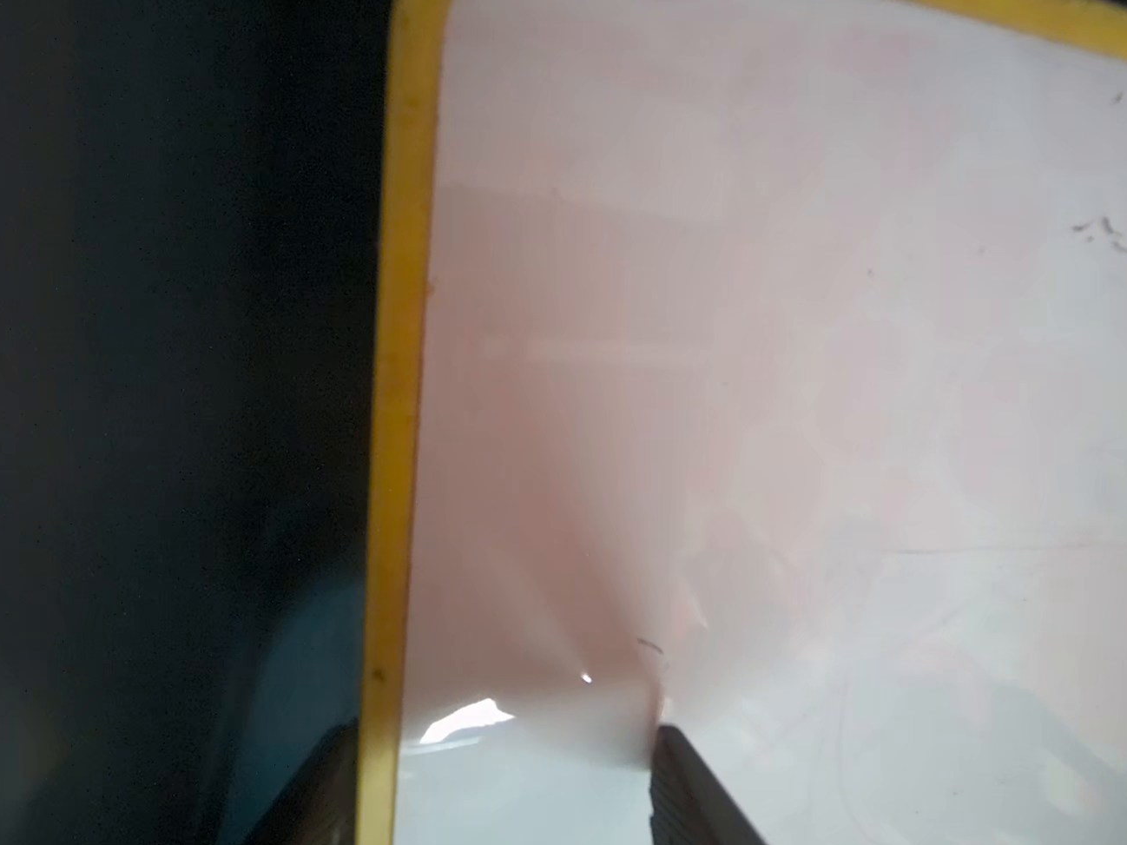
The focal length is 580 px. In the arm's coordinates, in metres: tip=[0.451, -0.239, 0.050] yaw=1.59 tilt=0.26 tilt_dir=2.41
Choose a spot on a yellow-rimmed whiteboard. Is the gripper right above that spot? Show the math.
Yellow-rimmed whiteboard: pixel (858, 359)
Where the gripper would land: (499, 695)
Offset right in the picture ≈ 0.052 m
Offset up in the picture ≈ 0.059 m
Picture right, in the arm's axes = (cos(yaw), sin(yaw)) = (cos(1.59), sin(1.59)) = (-0.019, 1.000)
Picture up, in the arm's axes = (-sin(yaw), cos(yaw)) = (-1.000, -0.019)
Move = offset right · picture right + offset up · picture up = 0.052 · (-0.019, 1.000) + 0.059 · (-1.000, -0.019) = (-0.060, 0.051) m
Target = tip + move = (0.451, -0.239) + (-0.060, 0.051) = (0.391, -0.188) m
Length of the move = √((-0.060)² + 0.051²) = 0.079 m
Lined up (within 0.02 m)? 0.079 ≥ 0.02, so no
